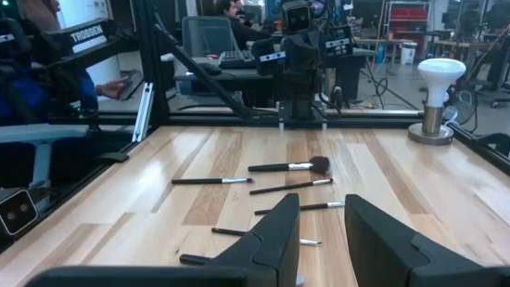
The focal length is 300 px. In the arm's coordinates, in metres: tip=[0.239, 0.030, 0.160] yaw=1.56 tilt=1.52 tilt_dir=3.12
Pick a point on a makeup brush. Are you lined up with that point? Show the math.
Makeup brush: at (318, 164)
Going straight down, the gripper lands: below the image
Offset right in the image ≈ 0.045 m
Offset up in the image ≈ 0.394 m
Image right, in the arm's axes = (cos(yaw), sin(yaw)) = (cos(1.56), sin(1.56)) = (0.011, 1.000)
Image up, in the arm's axes = (-sin(yaw), cos(yaw)) = (-1.000, 0.011)
Move = offset right * image right + offset up * image up = 0.045 * (0.011, 1.000) + 0.394 * (-1.000, 0.011) = (-0.394, 0.049) m
New position = tip + move = (0.239, 0.030) + (-0.394, 0.049) = (-0.155, 0.079) m
Length of the move = sqrt((-0.394)^2 + 0.049^2) = 0.397 m
Lined up (within 0.02 m)? 0.397 >= 0.02, so no
